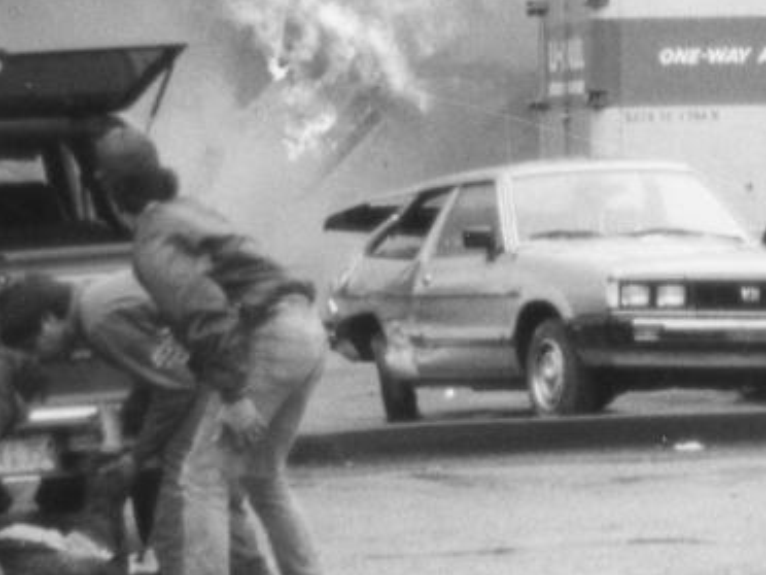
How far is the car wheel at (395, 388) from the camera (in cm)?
2257.8
